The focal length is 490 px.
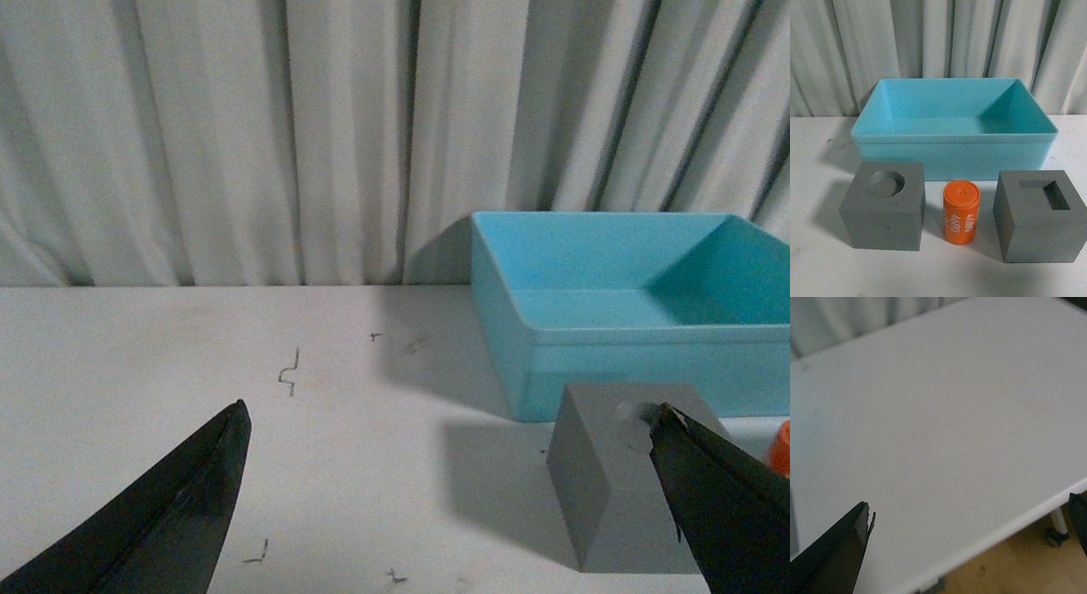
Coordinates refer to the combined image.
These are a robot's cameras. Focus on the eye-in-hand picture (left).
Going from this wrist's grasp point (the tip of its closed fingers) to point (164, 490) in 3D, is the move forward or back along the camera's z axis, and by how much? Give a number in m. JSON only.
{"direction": "back", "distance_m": 0.029}

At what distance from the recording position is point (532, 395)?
0.401 meters

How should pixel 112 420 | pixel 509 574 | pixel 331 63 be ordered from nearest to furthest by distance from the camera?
pixel 509 574 → pixel 112 420 → pixel 331 63

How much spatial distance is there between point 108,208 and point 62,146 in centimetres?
7.4

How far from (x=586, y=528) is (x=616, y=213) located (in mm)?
385

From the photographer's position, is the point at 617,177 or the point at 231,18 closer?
the point at 231,18

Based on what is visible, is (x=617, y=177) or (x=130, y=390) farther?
(x=617, y=177)

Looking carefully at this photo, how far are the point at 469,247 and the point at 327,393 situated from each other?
0.256m

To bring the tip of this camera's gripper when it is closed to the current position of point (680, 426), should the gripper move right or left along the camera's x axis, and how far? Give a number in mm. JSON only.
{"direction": "right", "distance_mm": 44}

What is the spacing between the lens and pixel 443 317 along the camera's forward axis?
0.563m

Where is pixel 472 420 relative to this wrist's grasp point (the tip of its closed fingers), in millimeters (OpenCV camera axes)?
(58, 78, 324)

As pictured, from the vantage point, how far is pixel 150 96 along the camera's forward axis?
497mm

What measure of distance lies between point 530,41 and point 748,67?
22.6 centimetres

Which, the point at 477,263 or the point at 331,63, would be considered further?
the point at 477,263

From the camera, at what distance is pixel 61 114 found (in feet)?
1.594

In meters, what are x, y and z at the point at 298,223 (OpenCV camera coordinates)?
(-0.113, -0.094, 0.576)

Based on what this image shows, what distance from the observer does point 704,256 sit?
23.64 inches

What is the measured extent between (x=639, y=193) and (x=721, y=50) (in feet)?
0.508

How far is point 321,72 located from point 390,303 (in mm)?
259

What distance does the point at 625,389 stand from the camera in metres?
0.338

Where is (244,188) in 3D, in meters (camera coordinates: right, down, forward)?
(-0.165, -0.126, 0.539)

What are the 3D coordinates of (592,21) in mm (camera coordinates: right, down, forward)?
(192, -274, 475)

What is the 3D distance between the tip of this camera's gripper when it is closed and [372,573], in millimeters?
257

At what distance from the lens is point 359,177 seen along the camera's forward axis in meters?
0.544

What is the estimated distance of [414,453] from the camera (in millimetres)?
395

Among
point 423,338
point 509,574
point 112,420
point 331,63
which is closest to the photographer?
point 509,574

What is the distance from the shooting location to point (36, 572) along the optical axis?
6.0cm
